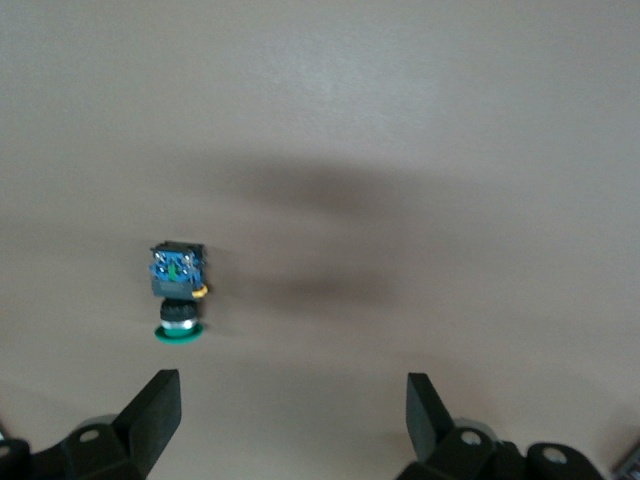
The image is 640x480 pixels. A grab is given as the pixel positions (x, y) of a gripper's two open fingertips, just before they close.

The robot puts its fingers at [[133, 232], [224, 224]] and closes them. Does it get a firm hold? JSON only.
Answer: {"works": false, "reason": "slips"}

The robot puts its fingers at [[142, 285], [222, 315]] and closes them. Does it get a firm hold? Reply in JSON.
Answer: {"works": true}

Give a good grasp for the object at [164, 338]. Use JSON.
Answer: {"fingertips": [[149, 313], [231, 279]]}

